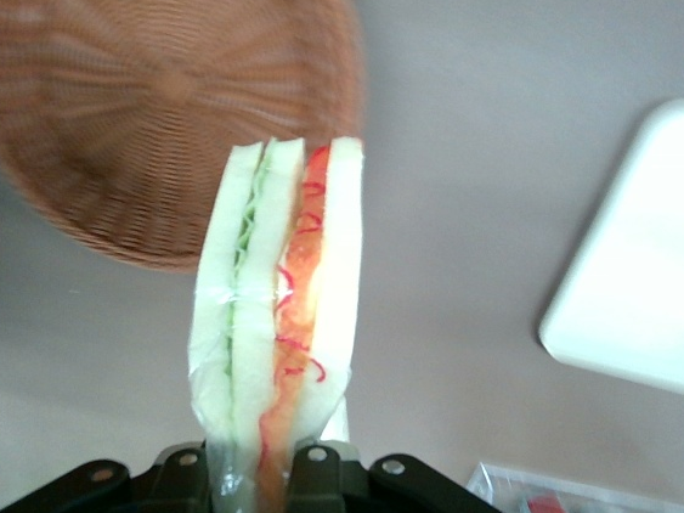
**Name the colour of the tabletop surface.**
Grey

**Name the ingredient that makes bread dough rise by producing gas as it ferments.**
Yeast

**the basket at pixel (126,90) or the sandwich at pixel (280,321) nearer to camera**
sandwich

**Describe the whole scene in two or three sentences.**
A dark gripper at the bottom of the view is at a wrapped sandwich with a green layer and an orange-red filling. Behind it, a round brown woven basket sits on a grey surface. A white object with rounded corners is at the right, and part of a clear container shows at the lower right.

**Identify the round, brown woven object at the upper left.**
A wicker basket

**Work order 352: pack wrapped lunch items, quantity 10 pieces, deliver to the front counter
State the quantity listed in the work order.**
10 pieces

